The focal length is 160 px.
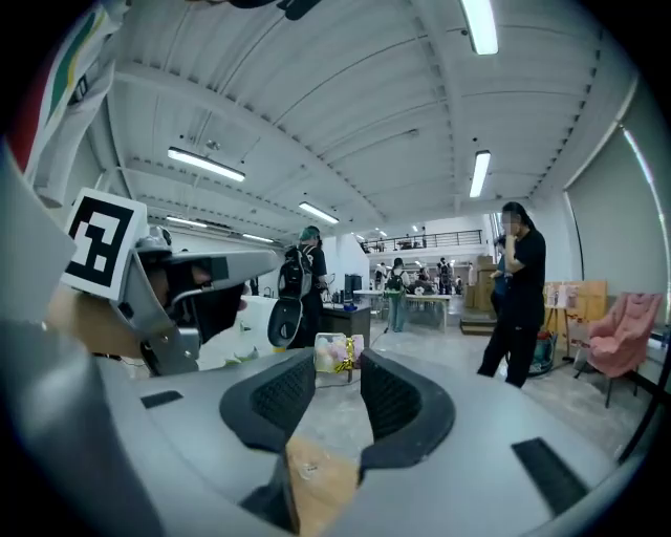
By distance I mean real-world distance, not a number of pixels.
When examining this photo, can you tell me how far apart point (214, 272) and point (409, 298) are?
11.989ft

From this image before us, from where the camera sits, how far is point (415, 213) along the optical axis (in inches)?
145.35

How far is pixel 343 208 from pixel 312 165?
5.773 feet

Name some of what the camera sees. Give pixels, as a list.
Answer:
- sweet (336, 356)

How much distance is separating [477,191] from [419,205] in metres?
1.47

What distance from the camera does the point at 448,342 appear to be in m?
2.27

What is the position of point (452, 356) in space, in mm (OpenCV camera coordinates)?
(1609, 1211, 1784)

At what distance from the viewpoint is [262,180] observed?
8.533 ft

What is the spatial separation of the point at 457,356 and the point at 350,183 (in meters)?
3.35

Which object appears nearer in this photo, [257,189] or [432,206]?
[257,189]

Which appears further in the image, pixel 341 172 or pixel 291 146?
pixel 341 172

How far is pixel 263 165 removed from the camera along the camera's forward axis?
2.17 meters

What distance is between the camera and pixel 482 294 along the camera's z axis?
327.9 cm

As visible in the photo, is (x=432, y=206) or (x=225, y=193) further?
(x=432, y=206)

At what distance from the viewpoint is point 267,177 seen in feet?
8.28

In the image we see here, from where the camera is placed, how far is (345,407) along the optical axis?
1.07m

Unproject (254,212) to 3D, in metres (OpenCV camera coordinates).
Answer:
(-2.291, -1.580, 3.907)

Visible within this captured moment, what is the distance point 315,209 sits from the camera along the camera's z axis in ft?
10.45
